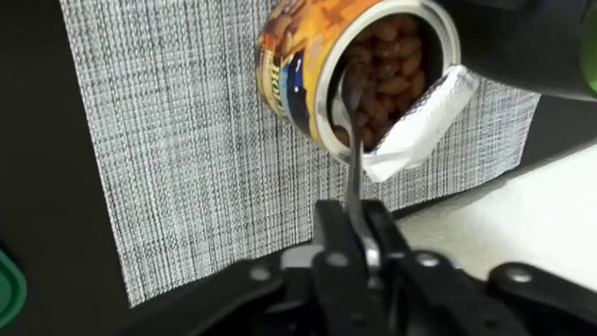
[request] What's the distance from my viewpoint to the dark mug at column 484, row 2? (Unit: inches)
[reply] 10.0
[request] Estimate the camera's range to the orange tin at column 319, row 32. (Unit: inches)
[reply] 9.0
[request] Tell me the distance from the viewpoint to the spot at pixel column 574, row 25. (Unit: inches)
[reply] 9.5
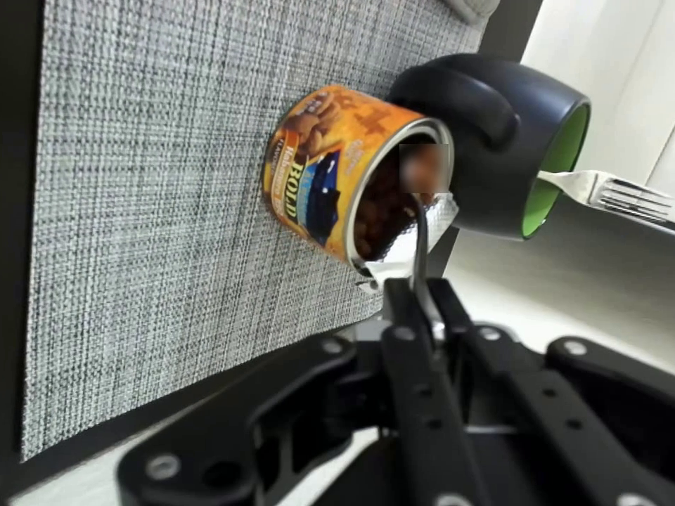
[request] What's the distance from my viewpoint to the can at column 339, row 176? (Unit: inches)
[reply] 8.6
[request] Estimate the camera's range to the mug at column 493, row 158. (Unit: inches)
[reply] 10.4
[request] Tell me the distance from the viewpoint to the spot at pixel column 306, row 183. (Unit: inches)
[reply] 9.1
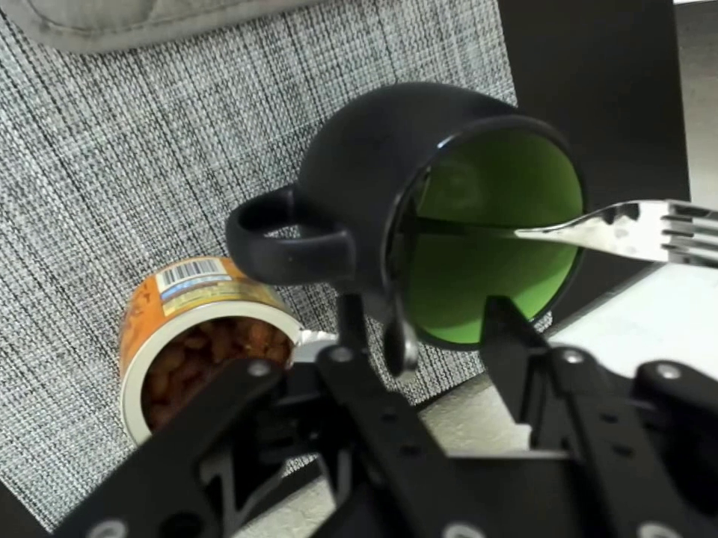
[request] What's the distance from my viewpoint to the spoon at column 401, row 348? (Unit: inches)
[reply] 7.0
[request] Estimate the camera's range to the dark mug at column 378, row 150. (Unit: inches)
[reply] 7.5
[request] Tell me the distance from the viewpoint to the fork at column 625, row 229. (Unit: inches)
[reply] 7.6
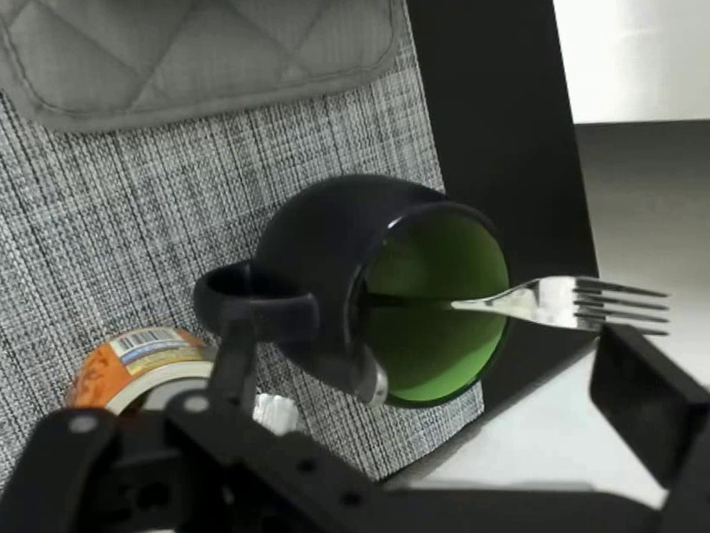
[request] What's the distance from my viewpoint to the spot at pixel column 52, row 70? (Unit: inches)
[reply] 10.0
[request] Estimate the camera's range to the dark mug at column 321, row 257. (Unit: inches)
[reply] 9.8
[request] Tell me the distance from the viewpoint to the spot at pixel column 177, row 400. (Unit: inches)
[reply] 4.4
